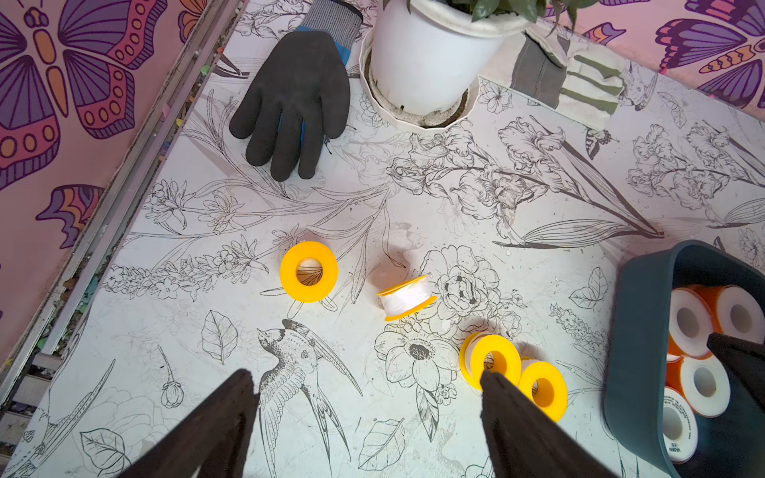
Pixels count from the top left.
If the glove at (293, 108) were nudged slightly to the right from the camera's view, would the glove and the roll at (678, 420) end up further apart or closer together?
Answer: Closer together
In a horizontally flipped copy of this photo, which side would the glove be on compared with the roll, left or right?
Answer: Right
